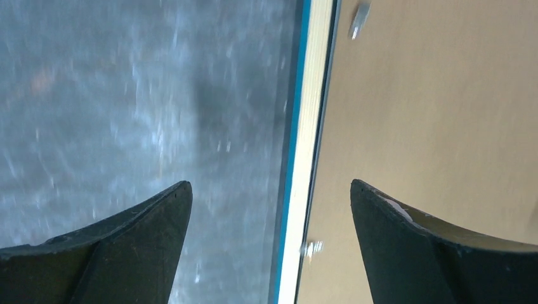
Please report the distance between the fingertips and the wood strip @ (312, 126). Tell me briefly. Answer: 0.081 metres.
